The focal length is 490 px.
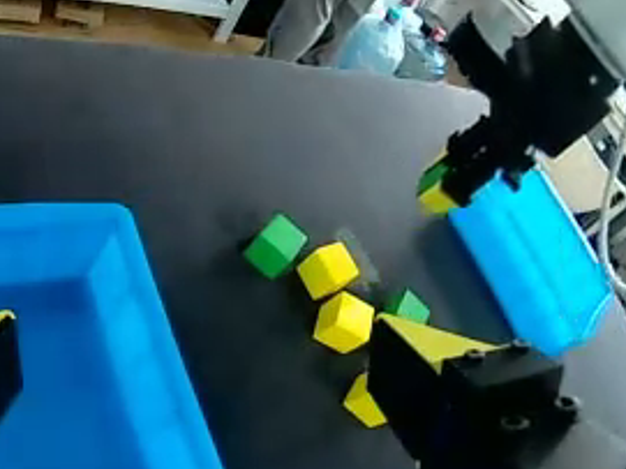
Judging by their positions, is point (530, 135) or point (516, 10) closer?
point (530, 135)

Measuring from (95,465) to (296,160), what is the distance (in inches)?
12.53

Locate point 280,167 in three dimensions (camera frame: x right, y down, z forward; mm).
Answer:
(-29, -60, 437)

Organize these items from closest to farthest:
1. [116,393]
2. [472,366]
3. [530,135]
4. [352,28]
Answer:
1. [472,366]
2. [116,393]
3. [530,135]
4. [352,28]

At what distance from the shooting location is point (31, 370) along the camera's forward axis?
227mm

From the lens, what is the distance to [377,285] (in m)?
0.427

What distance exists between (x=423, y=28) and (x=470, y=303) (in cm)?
179.7

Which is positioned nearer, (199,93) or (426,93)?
(199,93)

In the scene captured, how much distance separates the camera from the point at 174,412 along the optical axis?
0.219 meters

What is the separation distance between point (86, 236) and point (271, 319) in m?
0.151

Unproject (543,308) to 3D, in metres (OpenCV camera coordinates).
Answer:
(0.248, 0.086, 0.474)

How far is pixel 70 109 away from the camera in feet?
1.091

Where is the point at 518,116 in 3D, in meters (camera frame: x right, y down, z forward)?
(0.145, -0.072, 0.308)

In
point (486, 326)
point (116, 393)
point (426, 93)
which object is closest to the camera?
point (116, 393)

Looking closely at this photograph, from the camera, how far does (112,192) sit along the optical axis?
1.052ft

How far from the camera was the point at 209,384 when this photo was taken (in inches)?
11.49

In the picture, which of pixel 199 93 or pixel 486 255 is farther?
pixel 486 255

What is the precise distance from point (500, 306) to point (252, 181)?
1.028 ft

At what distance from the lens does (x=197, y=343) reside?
0.303 meters

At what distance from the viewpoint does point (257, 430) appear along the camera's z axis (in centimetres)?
29.4

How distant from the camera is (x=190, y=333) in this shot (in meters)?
0.303

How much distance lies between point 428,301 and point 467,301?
0.065m

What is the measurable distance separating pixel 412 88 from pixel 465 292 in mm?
349
